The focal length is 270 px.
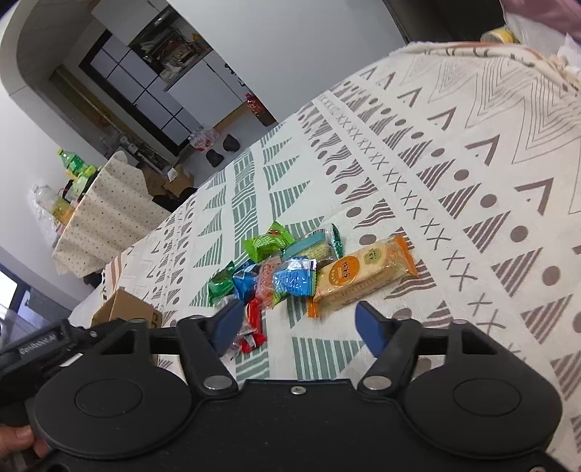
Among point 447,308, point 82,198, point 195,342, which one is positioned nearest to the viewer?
point 195,342

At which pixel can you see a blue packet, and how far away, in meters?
[294, 280], 0.249 meters

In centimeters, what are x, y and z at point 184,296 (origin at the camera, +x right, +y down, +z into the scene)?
(-19.1, 9.7, 41.9)

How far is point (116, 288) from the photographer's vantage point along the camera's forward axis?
2.342 ft

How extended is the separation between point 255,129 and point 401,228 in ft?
6.48

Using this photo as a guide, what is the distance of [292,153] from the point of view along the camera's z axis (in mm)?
468

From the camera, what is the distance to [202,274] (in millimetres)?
427

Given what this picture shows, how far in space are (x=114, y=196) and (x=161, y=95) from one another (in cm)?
250.8

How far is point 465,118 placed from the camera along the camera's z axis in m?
0.26

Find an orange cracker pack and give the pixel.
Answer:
[363, 277]

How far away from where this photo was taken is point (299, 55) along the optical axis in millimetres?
1210

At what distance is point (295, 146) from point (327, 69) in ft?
3.71

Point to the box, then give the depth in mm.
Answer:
(125,308), 366 mm

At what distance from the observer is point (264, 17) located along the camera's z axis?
1026 mm

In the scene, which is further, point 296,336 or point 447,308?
point 296,336

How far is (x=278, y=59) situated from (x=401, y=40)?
72.8cm

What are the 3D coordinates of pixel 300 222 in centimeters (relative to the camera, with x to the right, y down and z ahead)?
(0.3, -2.1, 35.3)

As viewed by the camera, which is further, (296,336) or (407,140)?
(407,140)

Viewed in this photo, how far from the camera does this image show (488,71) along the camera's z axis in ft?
0.76

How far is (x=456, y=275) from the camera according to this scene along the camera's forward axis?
19.0cm
